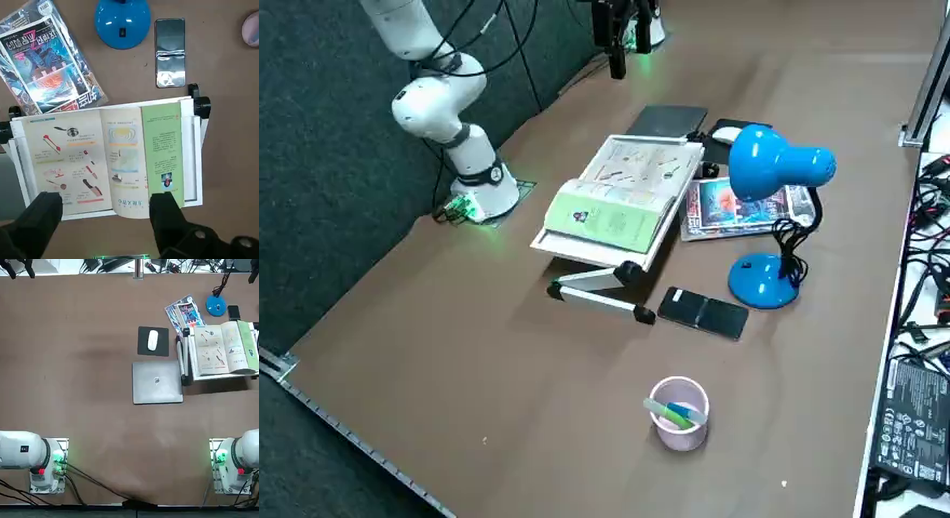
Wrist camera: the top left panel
Can you tell me whether the black phone at (170, 51) or the book at (107, 156) is closer to the camera?
The book.
Would you mind estimating how wide the black phone at (170, 51) is? Round it.
0.08 m.
Give me the longest visible dimension of the black phone at (170, 51). Round it.
0.17 m.
